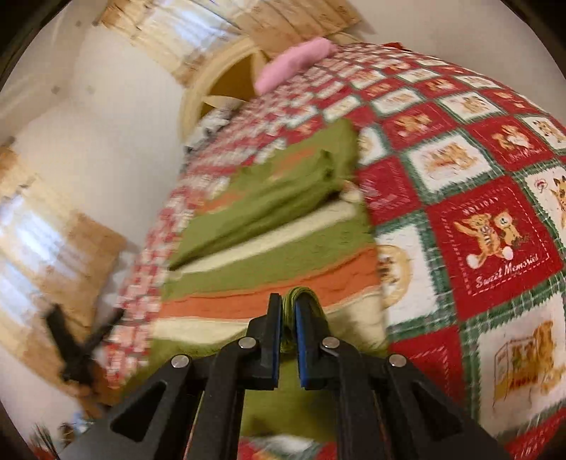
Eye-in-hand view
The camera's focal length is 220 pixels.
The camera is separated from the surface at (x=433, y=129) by 19 centimetres.
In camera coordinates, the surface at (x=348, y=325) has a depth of 14 centimetres.
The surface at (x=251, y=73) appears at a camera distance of 130 centimetres.
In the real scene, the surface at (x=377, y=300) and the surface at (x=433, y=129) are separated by 22 centimetres, point to point.
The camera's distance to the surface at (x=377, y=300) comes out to 14 centimetres.
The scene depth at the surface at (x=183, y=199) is 83 centimetres.
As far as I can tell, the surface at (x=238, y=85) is 138 centimetres from the camera.
